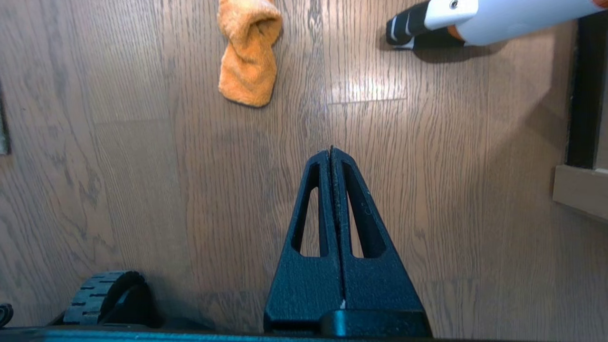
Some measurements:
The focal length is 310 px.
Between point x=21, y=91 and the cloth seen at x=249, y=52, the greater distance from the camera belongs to point x=21, y=91.
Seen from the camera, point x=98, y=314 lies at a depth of 42 centimeters.
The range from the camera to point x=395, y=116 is 48 centimeters.
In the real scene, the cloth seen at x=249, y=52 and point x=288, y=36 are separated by 8 centimeters, point to point.
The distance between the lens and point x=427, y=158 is 49 centimeters.
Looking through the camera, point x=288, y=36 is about 46 centimeters away.
